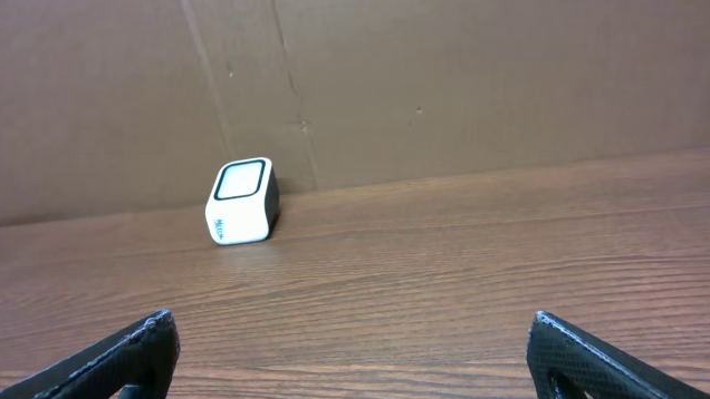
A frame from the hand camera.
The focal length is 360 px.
Operator: camera to the surface at <517, 234> distance pls
Write numbers in words.
Robot: seventeen inches
Operator: is the surface at <61, 344> nearer to camera compared to the surface at <473, 159>
(yes/no)
Robot: yes
Operator: Has the surface at <610, 137> got more than 40 inches of space between it and the camera? (yes/no)
Robot: no
Operator: Which one is deeper in the image, the surface at <271, 25> or the surface at <708, 206>?
Robot: the surface at <271, 25>
Operator: Under 10 inches from the camera, the surface at <337, 97>? (yes/no)
Robot: no
Operator: How far do you reckon the surface at <708, 206> is from the surface at <337, 97>? Write numbers in words.
Robot: twenty inches
